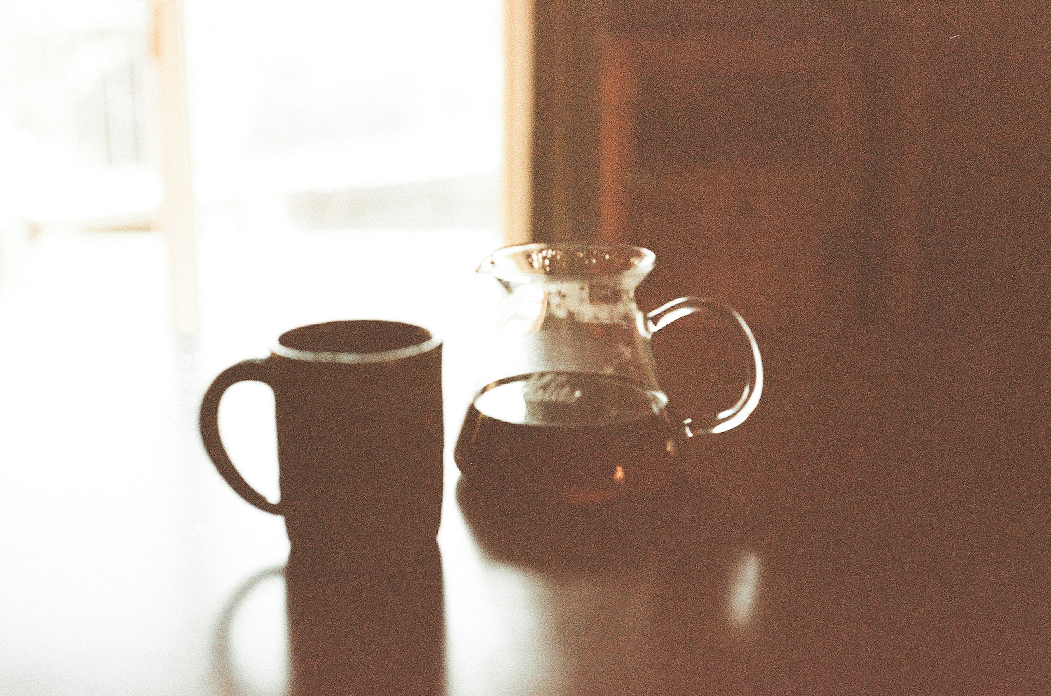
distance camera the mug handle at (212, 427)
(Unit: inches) 27.6 in
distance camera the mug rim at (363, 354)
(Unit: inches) 26.6 in
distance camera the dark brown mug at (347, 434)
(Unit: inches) 26.5 in
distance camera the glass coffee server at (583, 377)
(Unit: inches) 31.1 in
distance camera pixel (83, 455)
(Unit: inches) 32.9 in
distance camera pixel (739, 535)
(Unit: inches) 28.7 in
